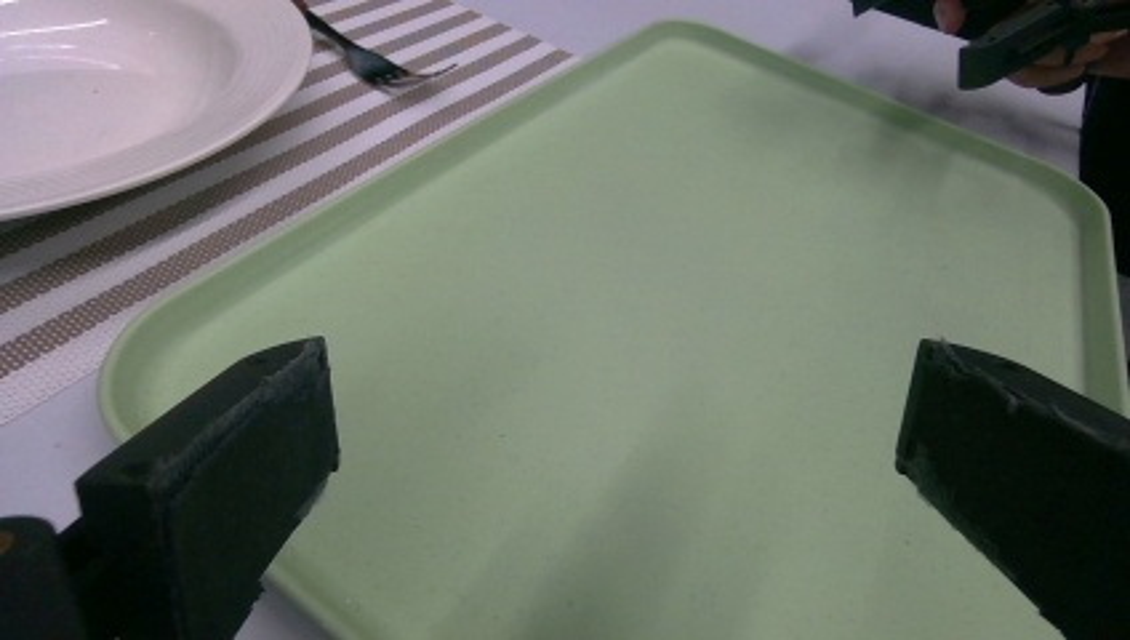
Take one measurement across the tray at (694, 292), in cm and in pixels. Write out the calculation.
Real span ≈ 35.4 cm
Opposite edges: (126, 330), (1118, 330)
Span in the image = 1118 - 126 = 992 px
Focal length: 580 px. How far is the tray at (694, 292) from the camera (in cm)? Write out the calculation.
Distance from the camera = focal length * real span / span in the image = 580 * 35.4 / 992 = 20.7 cm
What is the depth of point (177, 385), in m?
0.163
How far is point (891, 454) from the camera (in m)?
0.187
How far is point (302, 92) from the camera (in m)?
0.274
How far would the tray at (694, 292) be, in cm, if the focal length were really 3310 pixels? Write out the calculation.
Distance from the camera = focal length * real span / span in the image = 3310 * 35.4 / 992 = 118.1 cm
